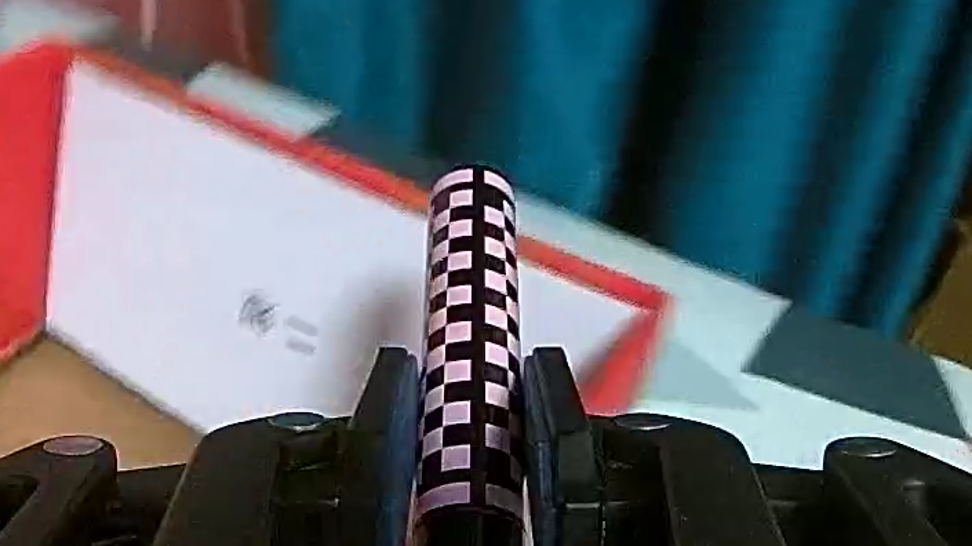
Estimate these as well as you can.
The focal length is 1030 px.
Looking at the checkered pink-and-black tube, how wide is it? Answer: approx. 1.2cm
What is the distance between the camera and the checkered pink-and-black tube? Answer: approx. 11.5cm
